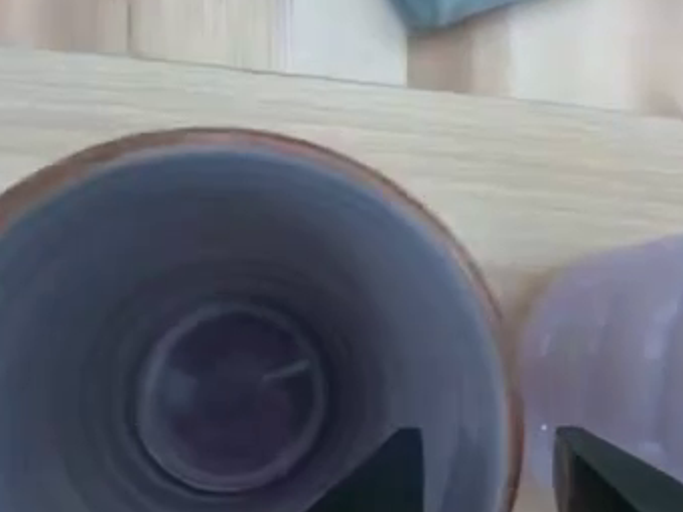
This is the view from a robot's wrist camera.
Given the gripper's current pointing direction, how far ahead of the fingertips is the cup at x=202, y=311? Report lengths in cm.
around 4.1 cm
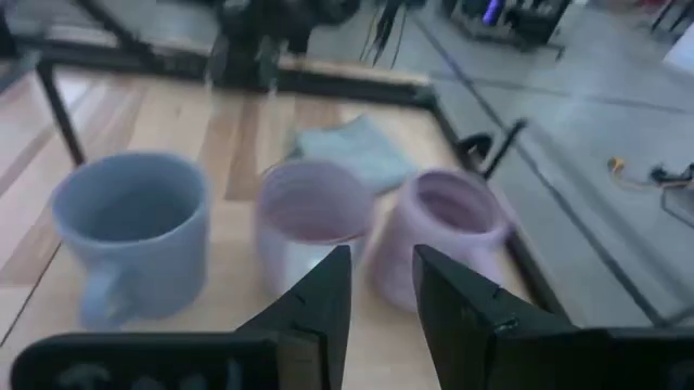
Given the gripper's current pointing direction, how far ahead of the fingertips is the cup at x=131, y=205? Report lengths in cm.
around 13.6 cm
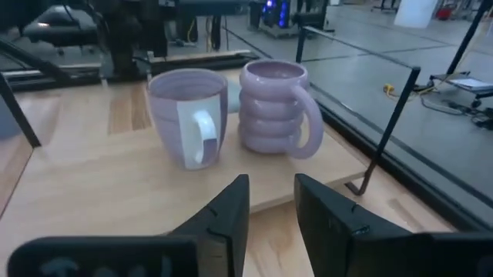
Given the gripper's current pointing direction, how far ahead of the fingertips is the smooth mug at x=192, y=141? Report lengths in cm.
around 15.0 cm
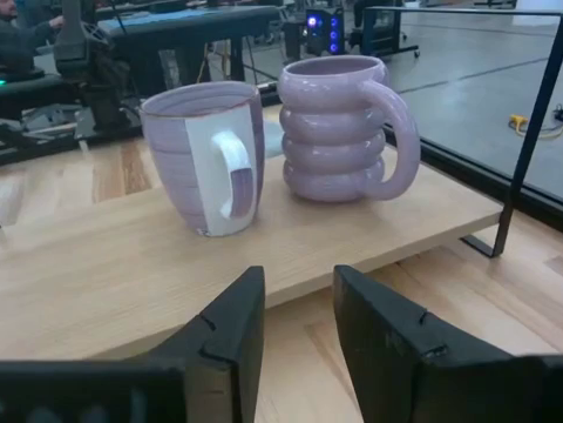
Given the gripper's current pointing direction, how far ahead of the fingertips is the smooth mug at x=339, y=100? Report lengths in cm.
around 18.5 cm
